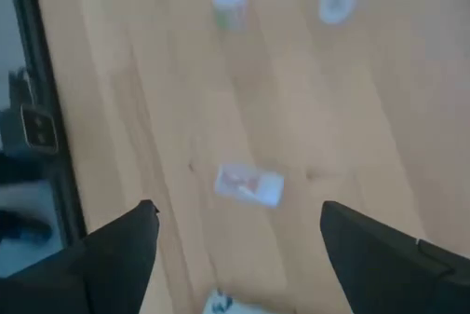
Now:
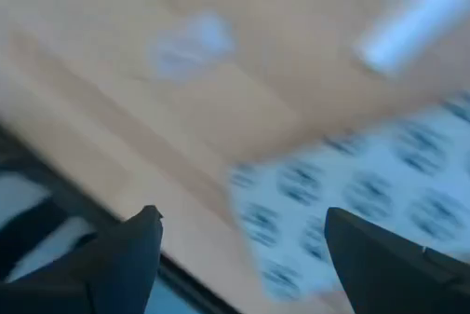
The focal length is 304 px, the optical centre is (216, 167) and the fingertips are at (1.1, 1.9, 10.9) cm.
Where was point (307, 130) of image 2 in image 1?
[288, 294]
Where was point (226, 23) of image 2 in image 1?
[284, 187]
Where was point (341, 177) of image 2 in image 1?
out of view
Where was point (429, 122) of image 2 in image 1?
out of view
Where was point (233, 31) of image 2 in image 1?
[286, 198]
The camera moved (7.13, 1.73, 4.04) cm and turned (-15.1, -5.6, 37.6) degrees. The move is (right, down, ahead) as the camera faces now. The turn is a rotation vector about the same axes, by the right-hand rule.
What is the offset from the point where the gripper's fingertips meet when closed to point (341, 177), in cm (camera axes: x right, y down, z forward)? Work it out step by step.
Match in image 1: out of view, so can't triangulate
Depth ≈ 25.4 cm
Right of the camera = (x - centre x) × depth / focal length = (341 - 216) × 25.4 / 304 = 10.4 cm
Down from the camera = (y - centre y) × depth / focal length = (177 - 167) × 25.4 / 304 = 0.8 cm
Offset = (right, down, depth) - fingertips = (10.4, 0.8, 25.4) - (1.1, 1.9, 10.9) = (9.3, -1.1, 14.5) cm
Between the fingers? no
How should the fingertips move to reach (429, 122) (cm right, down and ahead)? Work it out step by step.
Match in image 1: out of view, so can't triangulate
Depth ≈ 23.6 cm
Right of the camera ≈ 16.8 cm
Down from the camera ≈ -3.5 cm
Offset = (right, down, depth) - fingertips = (16.8, -3.5, 23.6) - (1.1, 1.9, 10.9) = (15.7, -5.4, 12.7) cm
Between the fingers? no
